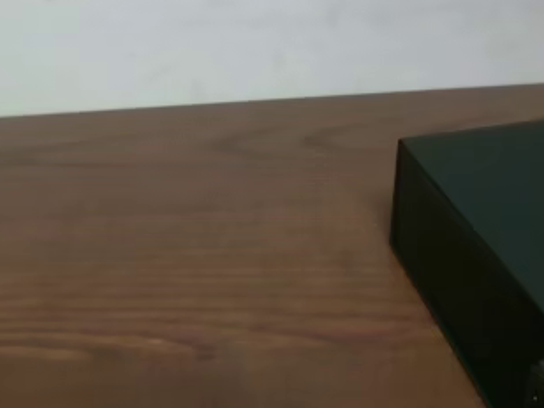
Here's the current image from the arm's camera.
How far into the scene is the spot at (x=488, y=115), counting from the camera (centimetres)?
56.1
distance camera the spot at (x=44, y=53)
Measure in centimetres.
57.9
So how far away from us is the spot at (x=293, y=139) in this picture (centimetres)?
53.7
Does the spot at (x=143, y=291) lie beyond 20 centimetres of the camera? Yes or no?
yes
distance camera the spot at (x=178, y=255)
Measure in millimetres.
398
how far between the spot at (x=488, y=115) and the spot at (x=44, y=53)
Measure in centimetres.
45.2
